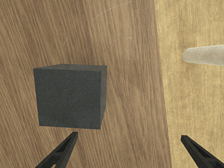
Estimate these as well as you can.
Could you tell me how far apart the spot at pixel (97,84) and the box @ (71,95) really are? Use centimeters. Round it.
Approximately 3 cm
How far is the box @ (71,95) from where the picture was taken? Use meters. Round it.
Approximately 0.12 m
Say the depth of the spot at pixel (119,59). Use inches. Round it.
Approximately 7 in
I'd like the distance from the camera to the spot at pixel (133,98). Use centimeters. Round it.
Approximately 19 cm
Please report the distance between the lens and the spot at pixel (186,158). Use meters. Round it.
Approximately 0.97 m
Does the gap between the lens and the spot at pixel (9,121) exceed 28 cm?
No
